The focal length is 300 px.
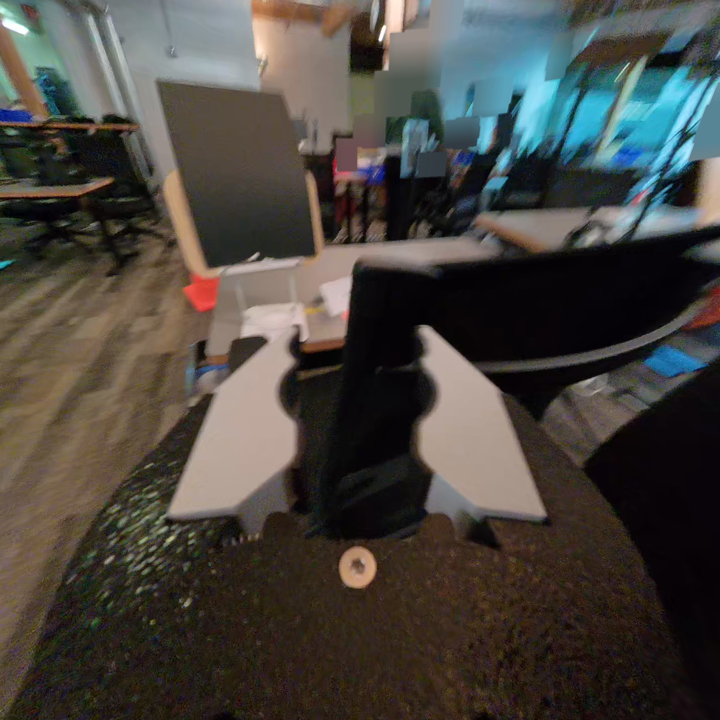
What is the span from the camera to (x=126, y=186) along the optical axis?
125.91 inches

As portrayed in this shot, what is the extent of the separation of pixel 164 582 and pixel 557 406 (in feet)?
6.146

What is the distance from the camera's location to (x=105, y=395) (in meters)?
1.568

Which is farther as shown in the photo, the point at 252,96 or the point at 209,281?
the point at 209,281

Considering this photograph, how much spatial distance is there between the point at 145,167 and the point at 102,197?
5.462 feet

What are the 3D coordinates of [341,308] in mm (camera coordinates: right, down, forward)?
(-56, -160, 929)

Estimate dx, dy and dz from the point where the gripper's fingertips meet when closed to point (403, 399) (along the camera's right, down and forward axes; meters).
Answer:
(0.038, 0.049, 0.112)

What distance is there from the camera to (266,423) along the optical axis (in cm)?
8.3

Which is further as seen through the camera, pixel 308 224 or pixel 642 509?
pixel 308 224

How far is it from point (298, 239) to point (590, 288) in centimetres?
68.7

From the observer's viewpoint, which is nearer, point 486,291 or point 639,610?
point 639,610

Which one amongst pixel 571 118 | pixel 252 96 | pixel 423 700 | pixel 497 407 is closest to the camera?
pixel 423 700

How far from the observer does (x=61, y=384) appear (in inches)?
63.71

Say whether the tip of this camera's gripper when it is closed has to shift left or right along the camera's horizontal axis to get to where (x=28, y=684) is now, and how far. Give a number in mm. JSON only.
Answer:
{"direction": "left", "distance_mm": 49}

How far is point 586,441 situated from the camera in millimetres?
1403

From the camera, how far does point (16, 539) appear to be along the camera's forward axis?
1025 millimetres

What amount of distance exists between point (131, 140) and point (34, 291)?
276.7cm

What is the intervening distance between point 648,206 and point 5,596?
2.173 meters

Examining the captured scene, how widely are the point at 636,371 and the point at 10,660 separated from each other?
2902mm

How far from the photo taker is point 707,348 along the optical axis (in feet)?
6.792

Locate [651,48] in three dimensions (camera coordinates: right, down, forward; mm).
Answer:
(658, -702, 681)

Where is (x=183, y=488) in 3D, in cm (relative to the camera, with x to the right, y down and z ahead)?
(-3.9, 2.8, 6.6)

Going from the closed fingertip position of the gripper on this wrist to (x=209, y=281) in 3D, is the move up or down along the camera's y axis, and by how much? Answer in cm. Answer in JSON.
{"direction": "up", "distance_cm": 59.7}

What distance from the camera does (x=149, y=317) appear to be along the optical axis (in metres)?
2.203

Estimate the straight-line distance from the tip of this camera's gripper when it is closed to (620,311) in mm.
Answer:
318

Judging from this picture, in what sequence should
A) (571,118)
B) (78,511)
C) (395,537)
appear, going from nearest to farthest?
(395,537), (78,511), (571,118)

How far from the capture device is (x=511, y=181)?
10.394ft
